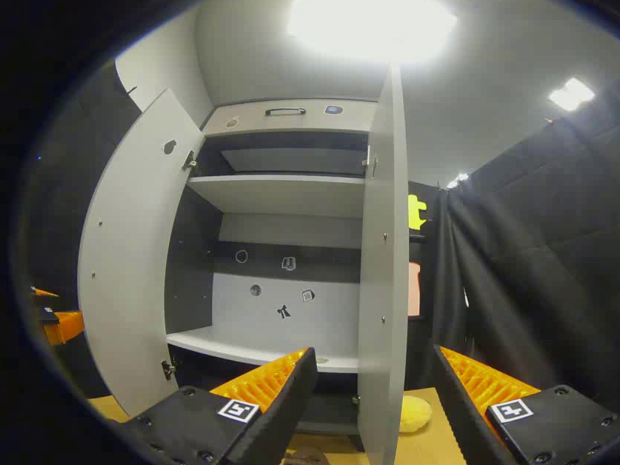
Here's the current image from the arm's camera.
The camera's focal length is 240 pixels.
Tell which is farther away: the spot at x=487, y=248 or the spot at x=240, y=400. Tell me briefly.
The spot at x=487, y=248 is more distant.
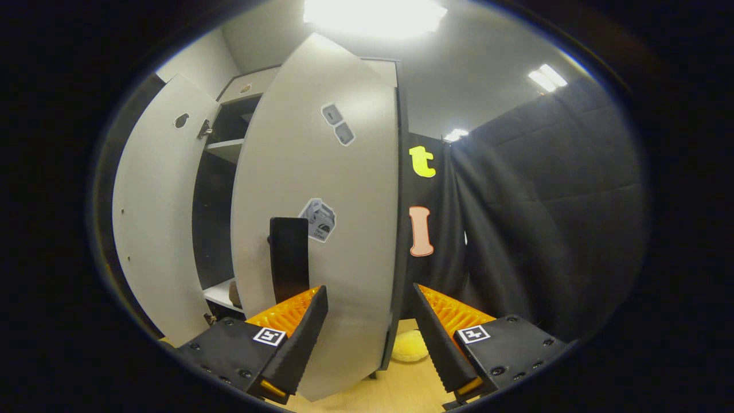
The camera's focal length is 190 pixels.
Tell which is farther away: the spot at x=424, y=215 or the spot at x=400, y=137. Tell me briefly.
The spot at x=424, y=215 is more distant.
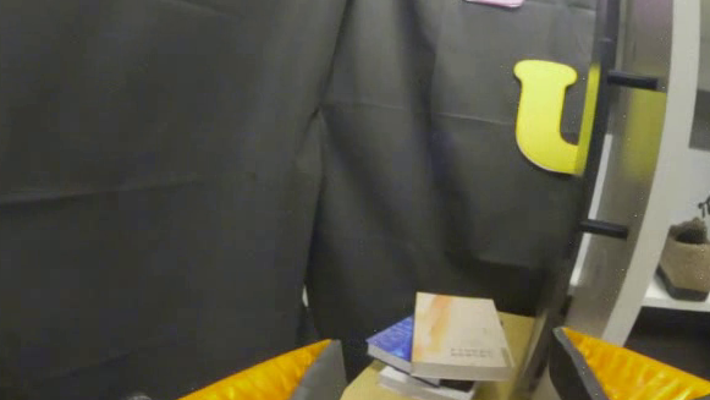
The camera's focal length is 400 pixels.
Tell which is farther away: the spot at x=135, y=222 or the spot at x=402, y=303. Tell me briefly.
The spot at x=402, y=303 is more distant.
